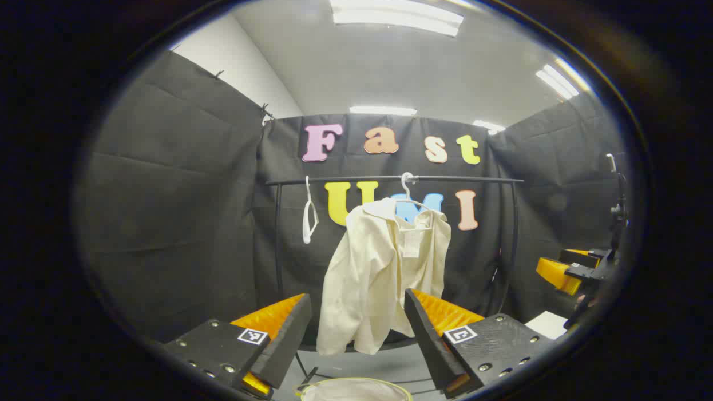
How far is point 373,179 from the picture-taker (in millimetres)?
599

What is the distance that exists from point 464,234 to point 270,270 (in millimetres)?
1375

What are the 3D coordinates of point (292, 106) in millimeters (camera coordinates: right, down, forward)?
(-996, -1671, 2378)

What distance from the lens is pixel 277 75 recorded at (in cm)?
178.8

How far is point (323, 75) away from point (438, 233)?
2659mm

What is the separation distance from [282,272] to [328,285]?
85.7cm

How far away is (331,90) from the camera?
2350mm

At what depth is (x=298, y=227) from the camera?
113.1 cm

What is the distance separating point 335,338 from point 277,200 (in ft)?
1.873

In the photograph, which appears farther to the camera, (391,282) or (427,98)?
(427,98)

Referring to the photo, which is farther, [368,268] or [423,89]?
[423,89]

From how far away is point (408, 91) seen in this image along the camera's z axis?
7.564 feet

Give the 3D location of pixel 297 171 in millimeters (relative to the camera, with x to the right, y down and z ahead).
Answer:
(-414, -232, 1232)

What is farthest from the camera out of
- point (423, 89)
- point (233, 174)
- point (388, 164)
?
point (423, 89)

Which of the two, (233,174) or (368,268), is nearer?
(368,268)

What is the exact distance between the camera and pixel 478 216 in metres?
1.121

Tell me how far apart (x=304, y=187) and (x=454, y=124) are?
1.362m

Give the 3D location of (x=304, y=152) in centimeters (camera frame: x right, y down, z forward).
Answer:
(-37.8, -40.2, 126.0)

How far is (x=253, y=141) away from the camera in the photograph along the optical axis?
1.151m

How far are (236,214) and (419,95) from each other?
301.0 cm

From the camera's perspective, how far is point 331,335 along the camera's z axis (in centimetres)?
31.1

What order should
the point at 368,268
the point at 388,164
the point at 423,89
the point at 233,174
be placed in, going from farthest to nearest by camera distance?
the point at 423,89 > the point at 388,164 > the point at 233,174 > the point at 368,268

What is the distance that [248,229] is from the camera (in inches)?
41.37
